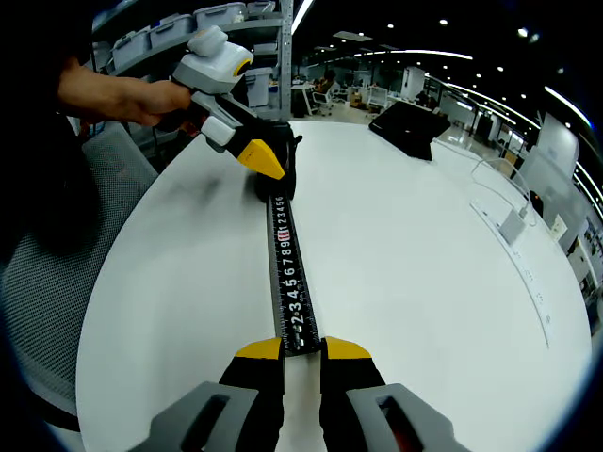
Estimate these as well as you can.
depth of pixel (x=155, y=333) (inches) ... 5
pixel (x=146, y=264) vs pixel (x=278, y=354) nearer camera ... pixel (x=278, y=354)
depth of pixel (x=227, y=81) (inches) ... 6
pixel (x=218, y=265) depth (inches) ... 7
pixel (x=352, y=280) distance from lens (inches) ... 6
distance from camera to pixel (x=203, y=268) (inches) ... 7
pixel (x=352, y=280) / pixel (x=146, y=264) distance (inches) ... 8
